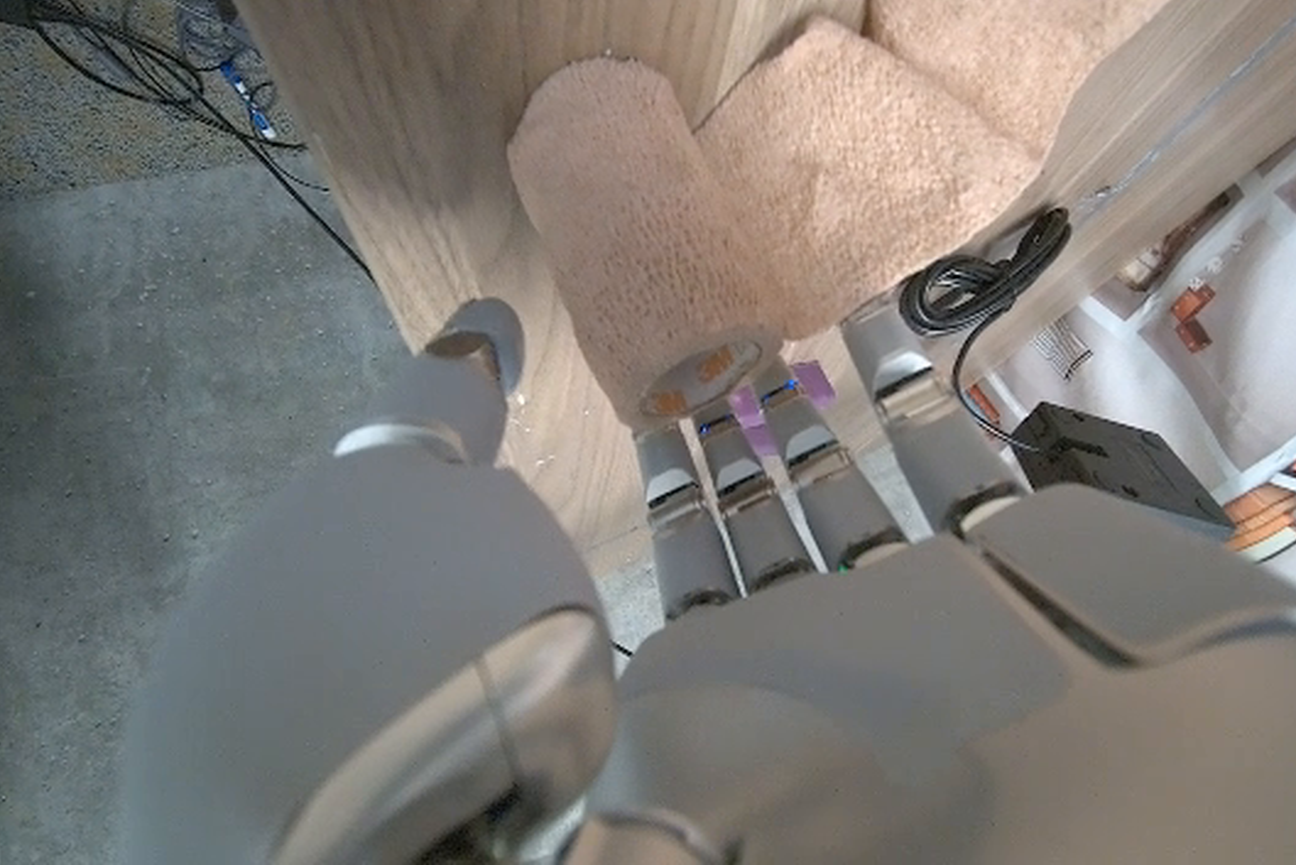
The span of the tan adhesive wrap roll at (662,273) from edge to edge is 4.4 centimeters.
